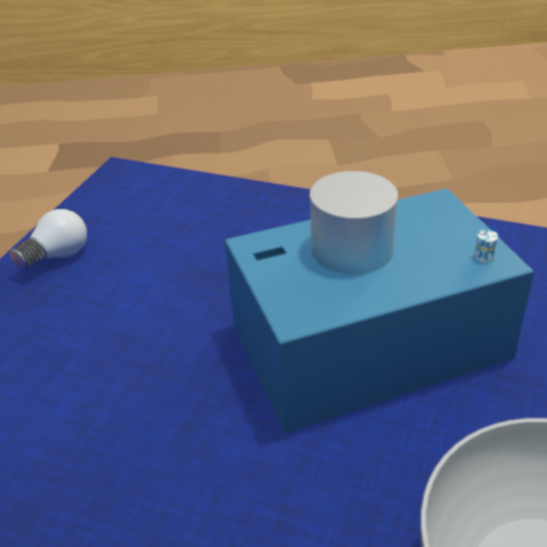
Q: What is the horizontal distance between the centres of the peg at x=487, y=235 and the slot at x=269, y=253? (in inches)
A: 3.3 in
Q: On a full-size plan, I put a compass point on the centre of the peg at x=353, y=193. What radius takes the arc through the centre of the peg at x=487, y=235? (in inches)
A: 2.0 in
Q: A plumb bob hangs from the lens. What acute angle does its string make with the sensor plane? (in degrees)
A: 38 deg
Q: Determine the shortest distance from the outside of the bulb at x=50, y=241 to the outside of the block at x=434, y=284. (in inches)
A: 3.7 in
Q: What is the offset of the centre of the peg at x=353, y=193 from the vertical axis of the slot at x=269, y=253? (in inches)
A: 1.3 in
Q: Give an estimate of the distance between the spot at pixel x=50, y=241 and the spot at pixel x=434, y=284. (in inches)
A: 7.4 in
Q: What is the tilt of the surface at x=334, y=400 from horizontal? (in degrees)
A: 90 deg
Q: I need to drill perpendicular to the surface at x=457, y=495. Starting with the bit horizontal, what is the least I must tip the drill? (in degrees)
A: 31 deg
